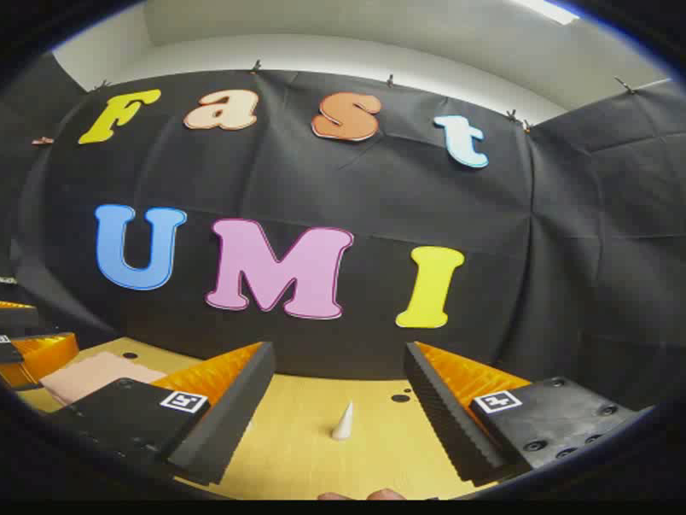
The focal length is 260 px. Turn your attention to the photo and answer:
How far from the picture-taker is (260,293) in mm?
681

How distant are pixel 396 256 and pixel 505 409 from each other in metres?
0.677

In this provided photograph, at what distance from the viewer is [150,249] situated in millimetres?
623

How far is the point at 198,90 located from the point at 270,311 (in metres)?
0.911

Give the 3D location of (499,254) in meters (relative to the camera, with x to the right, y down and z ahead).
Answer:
(0.534, -0.014, 0.759)

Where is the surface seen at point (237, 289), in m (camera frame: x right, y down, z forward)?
(-0.292, 0.099, 0.672)

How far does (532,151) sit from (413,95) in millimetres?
571

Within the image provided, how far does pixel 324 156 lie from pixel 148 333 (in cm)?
88.2

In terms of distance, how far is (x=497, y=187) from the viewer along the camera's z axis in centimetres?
74.7

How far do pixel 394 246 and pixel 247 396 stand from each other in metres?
0.664

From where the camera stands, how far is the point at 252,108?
2.105 feet

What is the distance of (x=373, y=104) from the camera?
0.695 meters

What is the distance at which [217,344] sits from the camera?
2.274 ft

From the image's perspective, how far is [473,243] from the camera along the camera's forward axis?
2.450 feet

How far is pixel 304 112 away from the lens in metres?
0.676

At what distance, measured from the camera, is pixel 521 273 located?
77.2 cm

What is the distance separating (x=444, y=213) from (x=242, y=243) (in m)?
0.591

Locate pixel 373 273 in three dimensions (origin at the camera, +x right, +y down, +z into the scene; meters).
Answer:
(0.084, 0.051, 0.718)
